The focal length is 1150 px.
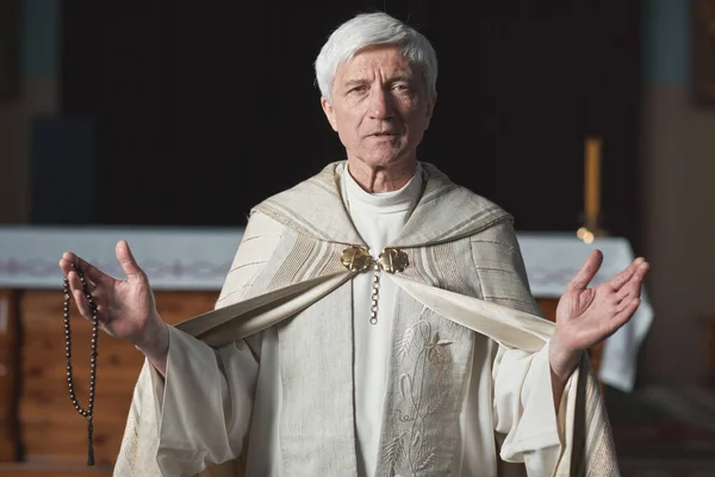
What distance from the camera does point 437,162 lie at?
32.6ft

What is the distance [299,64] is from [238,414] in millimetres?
7305

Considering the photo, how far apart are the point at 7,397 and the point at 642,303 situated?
9.10 feet

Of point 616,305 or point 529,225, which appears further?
point 529,225

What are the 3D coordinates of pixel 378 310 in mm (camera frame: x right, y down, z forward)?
(51, 175, 2777)

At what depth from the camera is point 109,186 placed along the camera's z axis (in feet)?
31.5

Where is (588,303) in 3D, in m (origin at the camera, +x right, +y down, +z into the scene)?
(0.49, 0.14, 2.44)

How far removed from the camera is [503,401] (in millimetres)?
2723

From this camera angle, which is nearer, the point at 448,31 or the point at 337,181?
the point at 337,181

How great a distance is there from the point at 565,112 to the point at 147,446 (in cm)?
807

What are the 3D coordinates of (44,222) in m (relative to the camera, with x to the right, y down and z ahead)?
(-1.52, -0.08, 5.59)

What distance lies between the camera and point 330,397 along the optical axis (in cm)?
272

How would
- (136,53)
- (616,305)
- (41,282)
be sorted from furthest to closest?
1. (136,53)
2. (41,282)
3. (616,305)

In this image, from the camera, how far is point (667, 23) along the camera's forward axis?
1059 centimetres

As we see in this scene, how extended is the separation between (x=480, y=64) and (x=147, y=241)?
5.93 meters

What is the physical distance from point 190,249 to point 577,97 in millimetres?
6170

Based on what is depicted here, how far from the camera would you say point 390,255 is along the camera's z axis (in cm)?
278

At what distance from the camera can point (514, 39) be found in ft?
33.3

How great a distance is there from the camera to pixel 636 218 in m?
10.4

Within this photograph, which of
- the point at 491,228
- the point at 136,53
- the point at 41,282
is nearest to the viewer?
the point at 491,228

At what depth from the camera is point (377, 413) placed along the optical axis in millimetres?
2734

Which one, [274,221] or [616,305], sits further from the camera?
[274,221]

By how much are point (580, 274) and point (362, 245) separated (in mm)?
588
